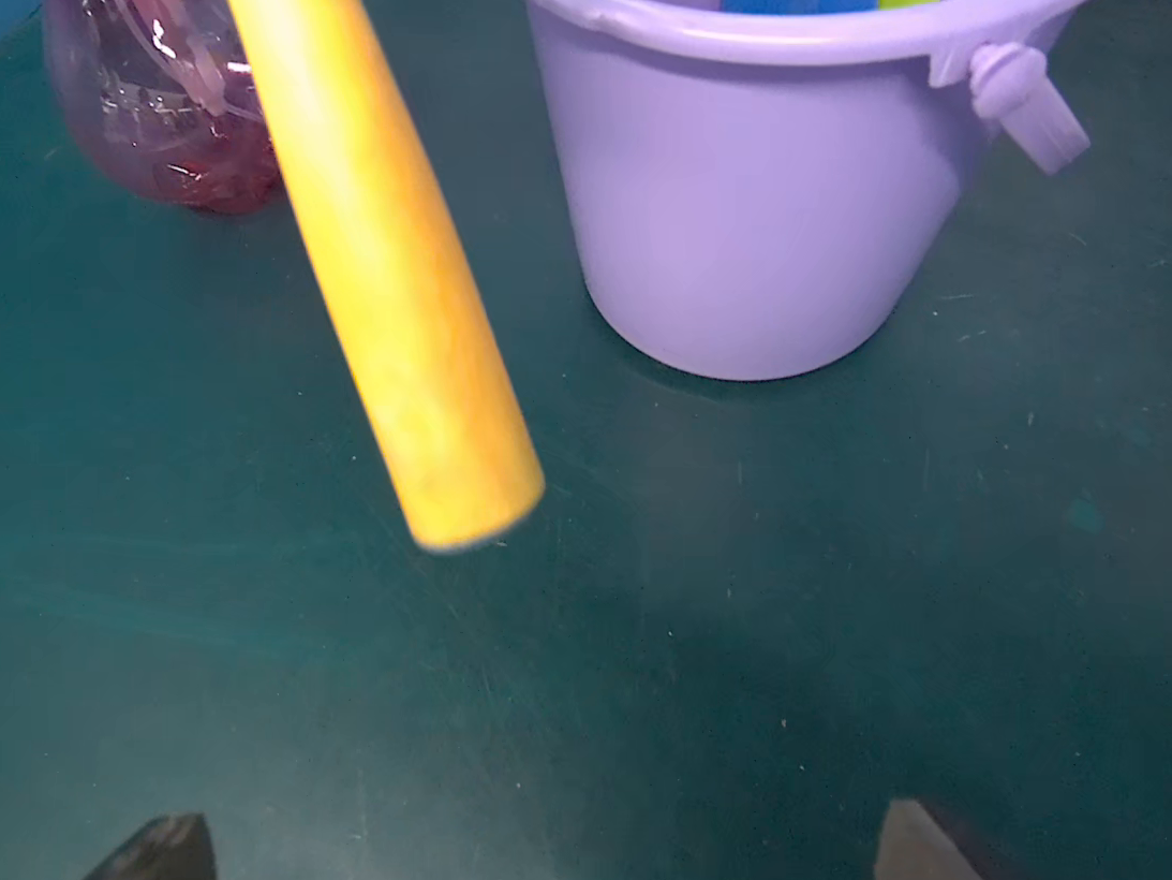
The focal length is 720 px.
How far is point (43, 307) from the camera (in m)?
0.434
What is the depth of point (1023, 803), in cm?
24.9
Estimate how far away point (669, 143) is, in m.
0.232
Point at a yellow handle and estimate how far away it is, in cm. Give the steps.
Position in the image: (365, 189)
Endpoints: (295, 208), (426, 161)
Span in the image = √((426 - 295)² + (208 - 161)²) = 139 px
True span ≈ 2.3 cm
Depth = focal length × true span / span in the image = 720 × 2.3 / 139 = 11.9 cm
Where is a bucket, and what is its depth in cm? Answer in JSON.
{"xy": [772, 149], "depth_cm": 21.8}
